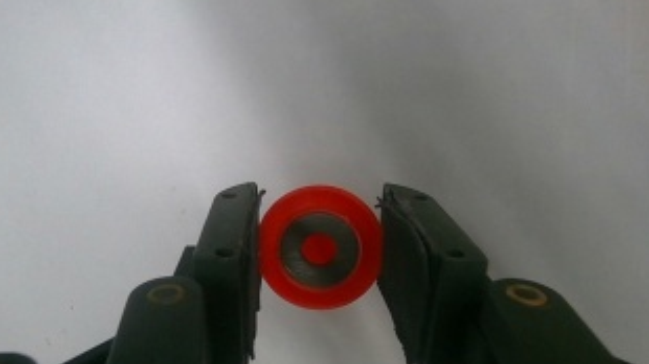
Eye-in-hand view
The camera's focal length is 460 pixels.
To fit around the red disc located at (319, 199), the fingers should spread 2 cm.
